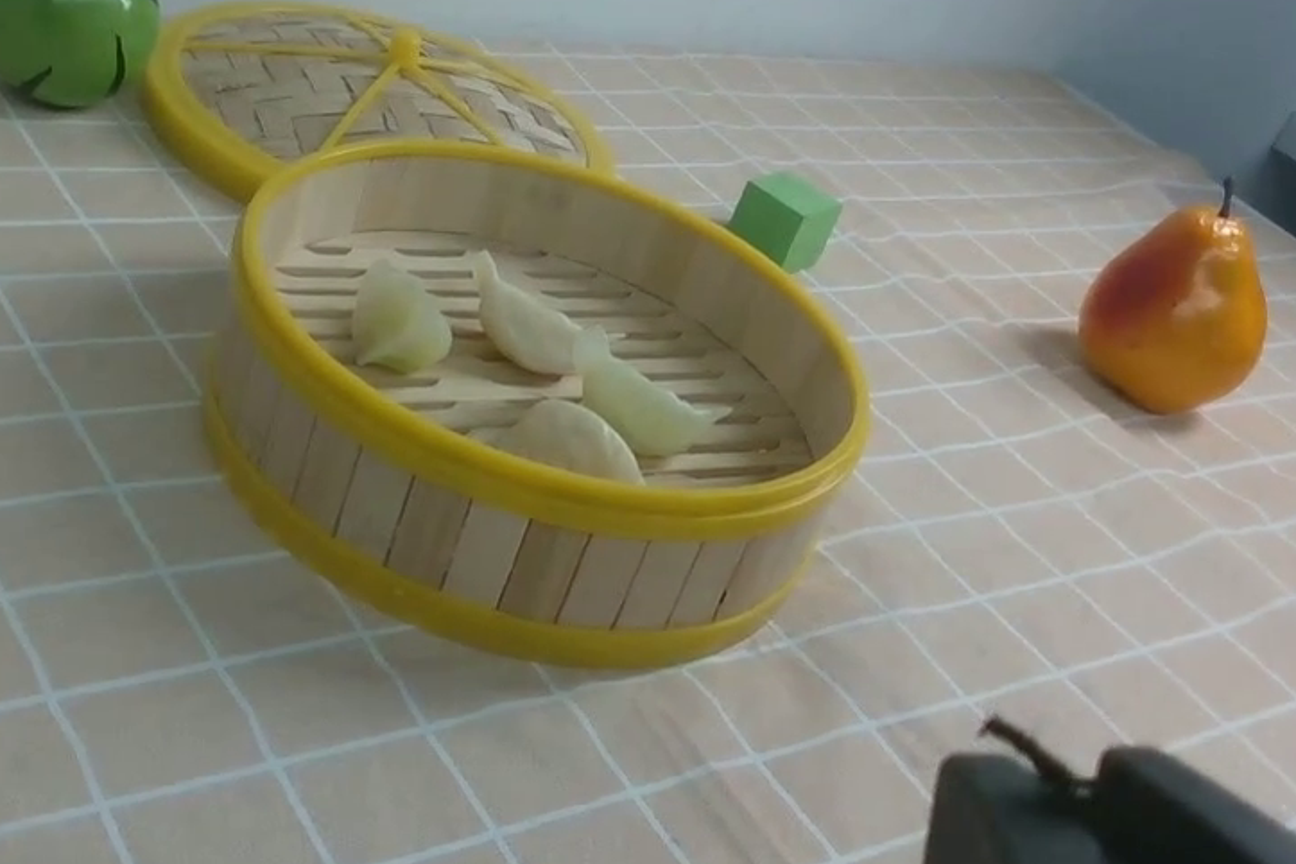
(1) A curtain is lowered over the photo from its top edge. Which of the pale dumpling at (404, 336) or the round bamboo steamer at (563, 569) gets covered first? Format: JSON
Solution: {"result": "the pale dumpling"}
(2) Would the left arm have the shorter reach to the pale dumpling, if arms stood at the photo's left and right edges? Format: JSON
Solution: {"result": "yes"}
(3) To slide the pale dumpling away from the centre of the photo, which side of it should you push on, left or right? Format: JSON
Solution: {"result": "right"}
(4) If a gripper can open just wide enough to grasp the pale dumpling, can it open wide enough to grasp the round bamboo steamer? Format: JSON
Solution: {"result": "no"}
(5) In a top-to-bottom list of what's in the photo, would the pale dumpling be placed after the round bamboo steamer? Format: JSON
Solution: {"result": "no"}
